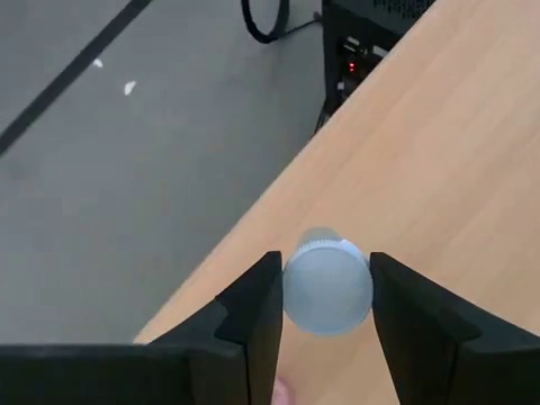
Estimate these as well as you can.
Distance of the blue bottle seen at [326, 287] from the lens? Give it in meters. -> 0.099 m
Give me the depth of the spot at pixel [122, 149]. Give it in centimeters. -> 132.0 cm
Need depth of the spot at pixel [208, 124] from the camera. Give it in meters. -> 1.275 m
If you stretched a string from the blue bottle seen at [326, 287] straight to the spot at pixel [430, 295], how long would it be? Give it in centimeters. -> 3.3 cm
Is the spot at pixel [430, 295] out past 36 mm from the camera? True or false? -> true
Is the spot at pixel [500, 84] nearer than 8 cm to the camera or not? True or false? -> false
